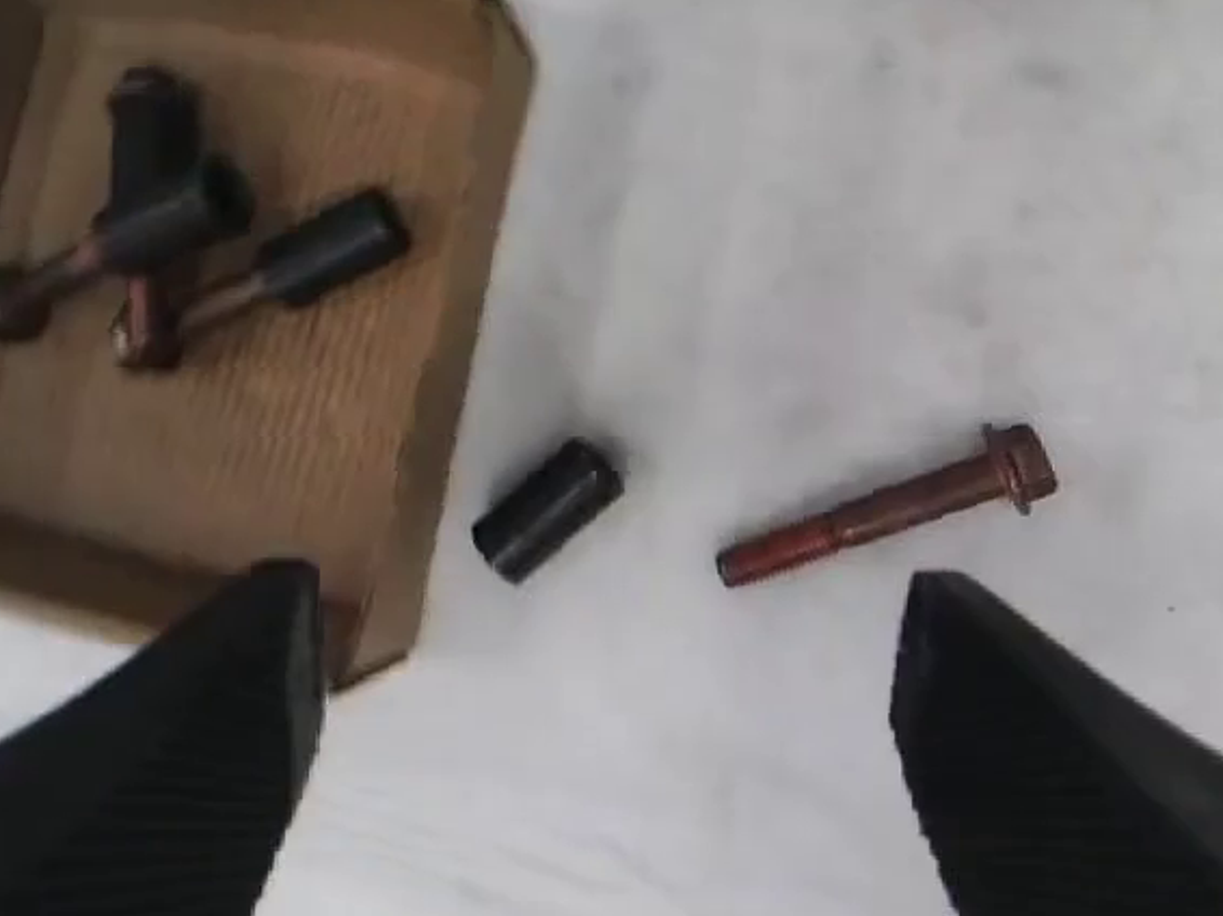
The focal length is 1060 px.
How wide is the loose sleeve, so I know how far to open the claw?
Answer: 1.8 centimetres
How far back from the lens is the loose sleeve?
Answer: 24.5 centimetres
